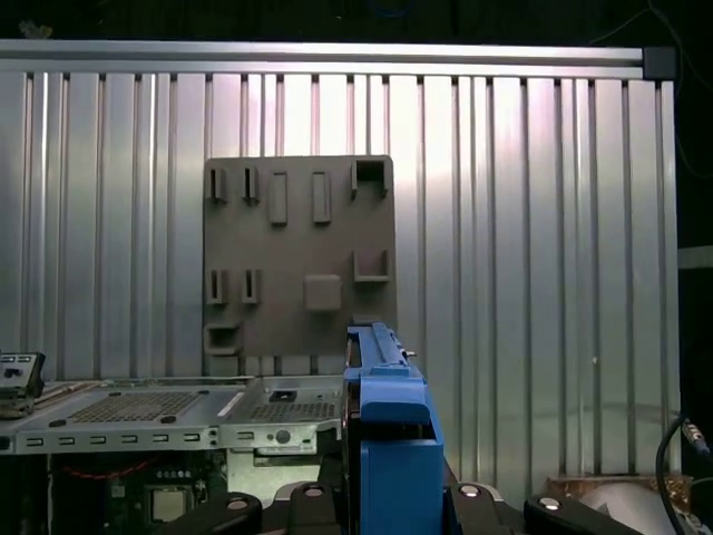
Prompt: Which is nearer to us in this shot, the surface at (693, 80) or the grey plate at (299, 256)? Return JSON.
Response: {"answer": "grey plate at (299, 256)"}

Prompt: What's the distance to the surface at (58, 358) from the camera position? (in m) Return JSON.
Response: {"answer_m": 0.475}

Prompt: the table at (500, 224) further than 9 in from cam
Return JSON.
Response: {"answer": true}

